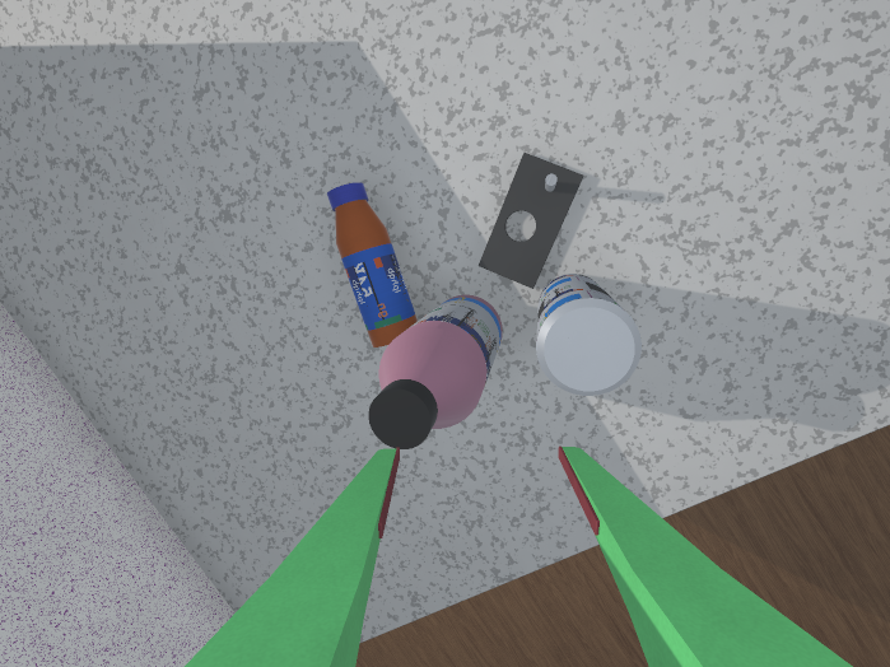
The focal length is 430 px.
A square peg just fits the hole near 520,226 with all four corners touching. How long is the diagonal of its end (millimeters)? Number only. 24
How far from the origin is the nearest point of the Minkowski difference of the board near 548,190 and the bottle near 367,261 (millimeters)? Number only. 62
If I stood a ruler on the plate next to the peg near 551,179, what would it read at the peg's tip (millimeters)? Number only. 45
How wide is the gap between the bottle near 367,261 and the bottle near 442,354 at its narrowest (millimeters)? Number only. 5
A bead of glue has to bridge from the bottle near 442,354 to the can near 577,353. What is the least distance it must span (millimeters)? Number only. 32
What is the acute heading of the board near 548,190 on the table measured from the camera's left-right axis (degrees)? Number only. 69
